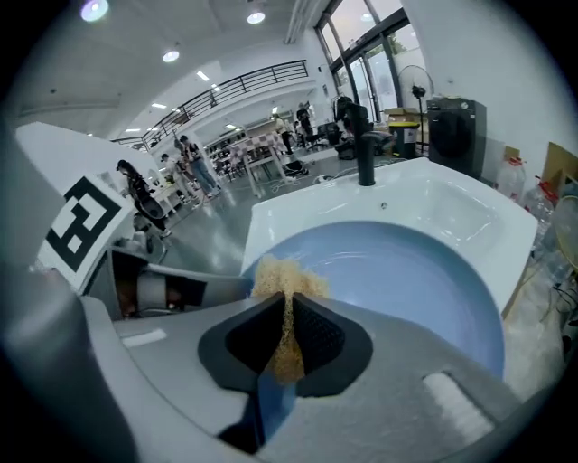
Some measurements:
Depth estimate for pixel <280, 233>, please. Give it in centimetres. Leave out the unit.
25.7
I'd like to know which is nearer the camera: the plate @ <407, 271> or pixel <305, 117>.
plate @ <407, 271>
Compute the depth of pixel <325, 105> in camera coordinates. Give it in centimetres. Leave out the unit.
387.3
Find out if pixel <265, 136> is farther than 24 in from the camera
yes
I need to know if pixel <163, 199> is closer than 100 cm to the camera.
no
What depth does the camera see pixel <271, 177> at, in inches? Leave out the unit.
93.9
